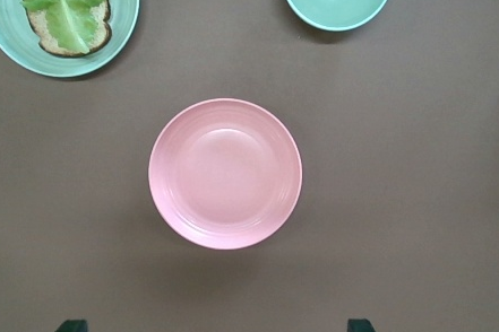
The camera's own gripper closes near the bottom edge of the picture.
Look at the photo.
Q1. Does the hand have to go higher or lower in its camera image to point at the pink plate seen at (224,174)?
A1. up

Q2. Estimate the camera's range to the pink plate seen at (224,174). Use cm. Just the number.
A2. 59.2

